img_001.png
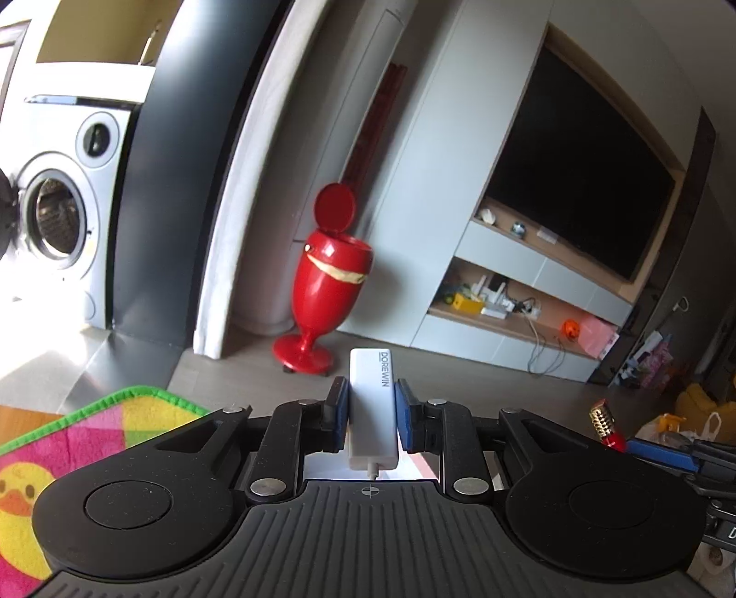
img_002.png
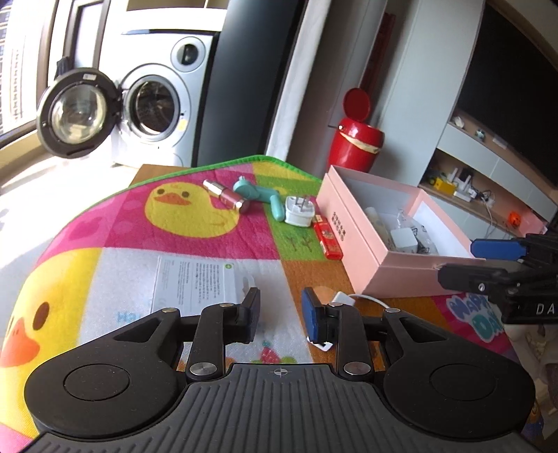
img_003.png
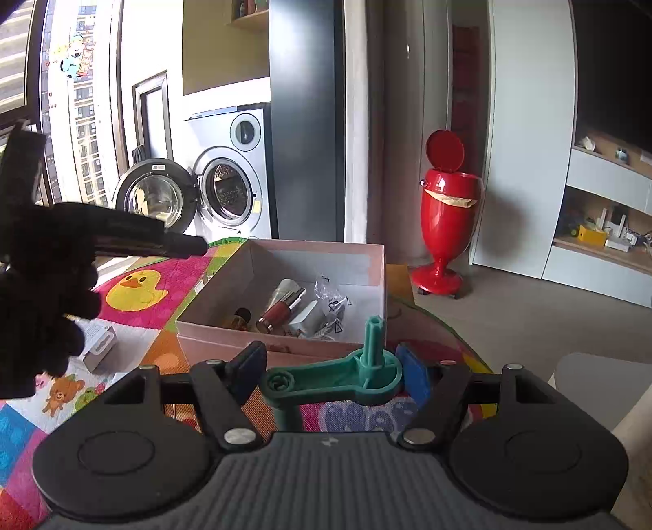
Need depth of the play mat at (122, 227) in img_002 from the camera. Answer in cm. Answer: 25.8 centimetres.
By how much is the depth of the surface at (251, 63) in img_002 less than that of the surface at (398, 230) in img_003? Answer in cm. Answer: 46.9 centimetres.
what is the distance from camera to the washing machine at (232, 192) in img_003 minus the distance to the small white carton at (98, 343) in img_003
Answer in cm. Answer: 133.0 centimetres.
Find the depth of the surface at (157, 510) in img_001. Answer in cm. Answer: 4.7 centimetres.
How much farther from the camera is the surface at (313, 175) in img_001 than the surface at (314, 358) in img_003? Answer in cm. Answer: 96.0 centimetres.
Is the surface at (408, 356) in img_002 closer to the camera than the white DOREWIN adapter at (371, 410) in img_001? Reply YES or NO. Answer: YES.
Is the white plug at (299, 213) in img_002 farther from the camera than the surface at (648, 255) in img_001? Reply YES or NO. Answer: NO.
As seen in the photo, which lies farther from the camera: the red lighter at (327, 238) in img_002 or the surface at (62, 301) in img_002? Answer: The red lighter at (327, 238) in img_002.
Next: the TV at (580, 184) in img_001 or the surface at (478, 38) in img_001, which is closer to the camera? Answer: The surface at (478, 38) in img_001.
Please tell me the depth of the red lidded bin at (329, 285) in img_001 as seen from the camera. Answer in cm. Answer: 115.5 centimetres.
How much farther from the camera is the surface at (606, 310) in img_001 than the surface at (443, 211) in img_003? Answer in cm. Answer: 97.7 centimetres.
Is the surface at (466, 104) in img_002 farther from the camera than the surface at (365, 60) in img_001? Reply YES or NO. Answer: YES.
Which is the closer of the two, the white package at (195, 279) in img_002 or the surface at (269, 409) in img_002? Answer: The surface at (269, 409) in img_002.
